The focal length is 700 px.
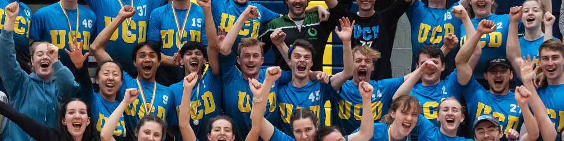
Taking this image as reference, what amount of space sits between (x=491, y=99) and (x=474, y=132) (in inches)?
9.7

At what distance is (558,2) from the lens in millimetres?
7061

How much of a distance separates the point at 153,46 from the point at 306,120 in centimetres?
121

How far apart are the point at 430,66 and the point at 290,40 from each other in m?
1.05

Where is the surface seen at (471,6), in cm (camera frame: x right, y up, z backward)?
(139, 47, -517)

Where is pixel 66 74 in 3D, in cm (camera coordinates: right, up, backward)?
(-132, -2, -426)

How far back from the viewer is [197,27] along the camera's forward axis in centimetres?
510

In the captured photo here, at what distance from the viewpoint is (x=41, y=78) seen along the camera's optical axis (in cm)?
440

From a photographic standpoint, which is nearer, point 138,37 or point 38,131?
point 38,131

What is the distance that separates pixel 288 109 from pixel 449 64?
4.24 feet

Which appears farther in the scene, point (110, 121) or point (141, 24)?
point (141, 24)

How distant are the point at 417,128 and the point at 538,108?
2.48 ft

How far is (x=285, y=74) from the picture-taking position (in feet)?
15.5

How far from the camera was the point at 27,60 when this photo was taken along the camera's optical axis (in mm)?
4882

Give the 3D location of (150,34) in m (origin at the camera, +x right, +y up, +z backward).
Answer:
(-0.96, 0.26, -5.10)

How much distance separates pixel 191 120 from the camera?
469cm

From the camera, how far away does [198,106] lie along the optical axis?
468 centimetres

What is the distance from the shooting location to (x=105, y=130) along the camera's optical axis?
4.01m

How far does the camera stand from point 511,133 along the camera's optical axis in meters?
4.19

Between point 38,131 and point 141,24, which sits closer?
point 38,131

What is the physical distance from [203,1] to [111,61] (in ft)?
2.32
